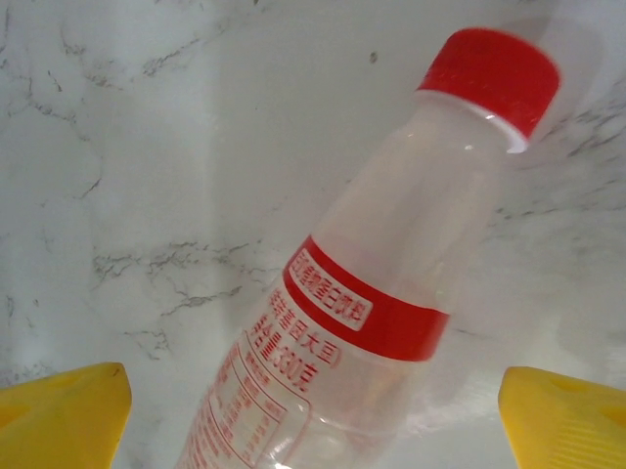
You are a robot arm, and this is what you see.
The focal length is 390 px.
<question>Quick one: depth of pixel (x=280, y=136)?
[A] 5.4 inches [B] 9.3 inches</question>
<answer>A</answer>
<question>Is it pixel (x=151, y=451) or pixel (x=363, y=42) that's closer to the camera?
[A] pixel (x=363, y=42) [B] pixel (x=151, y=451)</question>
<answer>A</answer>
<question>In this picture, how far from the camera is pixel (x=156, y=404)?
[A] 7.2 inches [B] 14.0 inches</question>
<answer>A</answer>
<question>Give the range difference of pixel (x=165, y=213) relative to pixel (x=538, y=32).
[A] 2.4 inches [B] 1.3 inches</question>
<answer>A</answer>
<question>Pixel (x=267, y=389) is how far from the camera?
[A] 3.7 inches [B] 7.6 inches</question>
<answer>A</answer>
